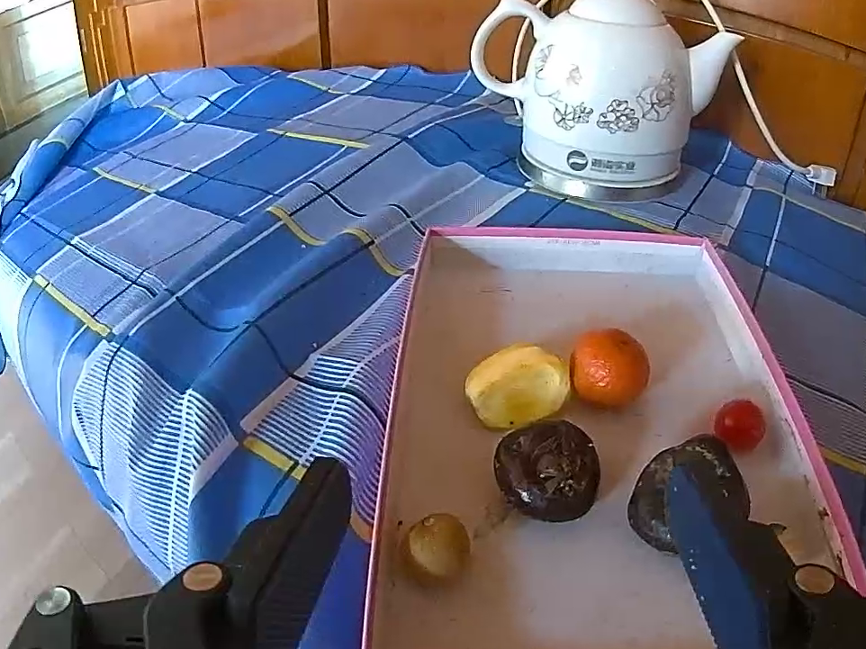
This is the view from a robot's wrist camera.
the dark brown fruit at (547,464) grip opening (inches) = 1.7
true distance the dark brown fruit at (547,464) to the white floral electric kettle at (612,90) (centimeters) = 30.5
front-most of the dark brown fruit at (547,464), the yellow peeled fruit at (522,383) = dark brown fruit
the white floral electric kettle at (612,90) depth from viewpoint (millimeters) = 399
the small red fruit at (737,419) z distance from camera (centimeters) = 24.3
